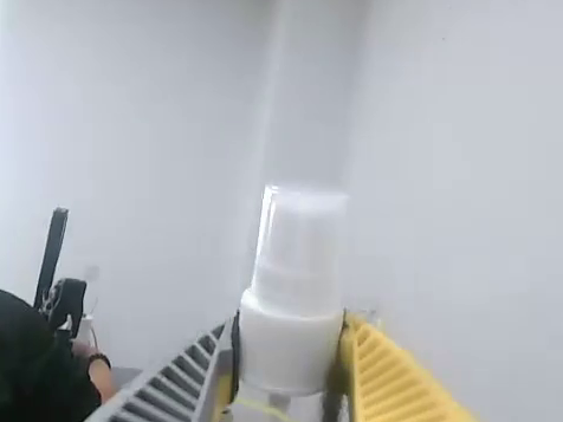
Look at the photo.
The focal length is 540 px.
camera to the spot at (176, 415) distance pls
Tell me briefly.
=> Around 0.09 metres.
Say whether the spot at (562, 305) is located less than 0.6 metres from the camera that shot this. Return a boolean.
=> false
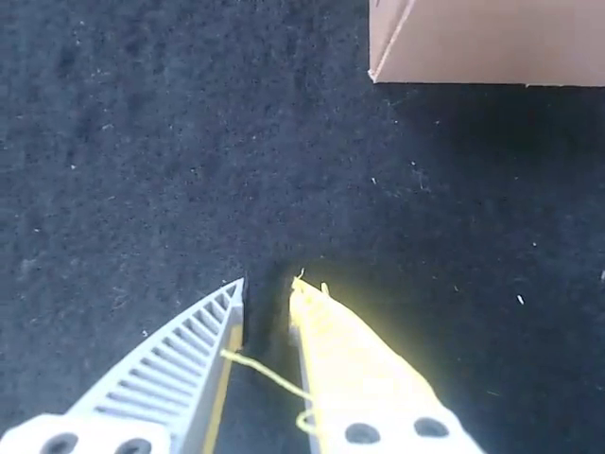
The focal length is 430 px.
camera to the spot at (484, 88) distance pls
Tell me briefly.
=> Around 0.14 metres.
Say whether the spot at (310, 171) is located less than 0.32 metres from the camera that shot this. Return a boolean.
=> true
